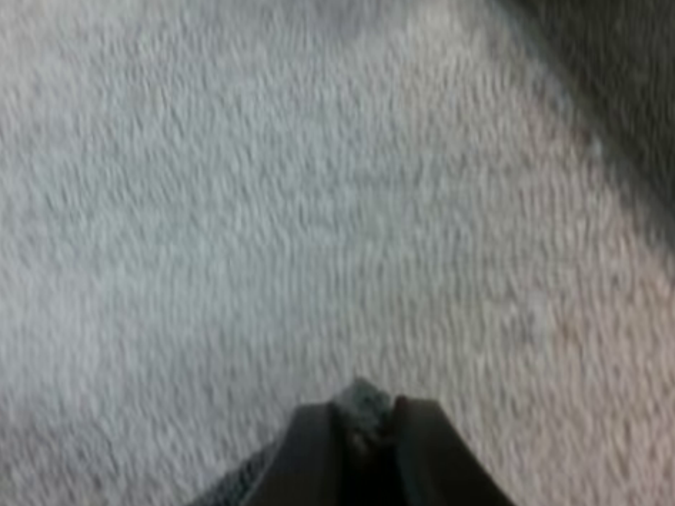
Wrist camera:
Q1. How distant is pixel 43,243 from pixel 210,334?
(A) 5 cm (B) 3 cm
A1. (A)

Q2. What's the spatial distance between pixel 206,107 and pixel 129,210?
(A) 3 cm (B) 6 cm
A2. (A)

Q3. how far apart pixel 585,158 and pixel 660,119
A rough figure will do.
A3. 2 cm

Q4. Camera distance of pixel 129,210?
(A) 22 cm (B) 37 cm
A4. (A)

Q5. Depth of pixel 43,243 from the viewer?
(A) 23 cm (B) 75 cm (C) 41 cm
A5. (A)

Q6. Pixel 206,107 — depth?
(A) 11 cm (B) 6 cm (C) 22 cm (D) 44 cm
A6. (C)

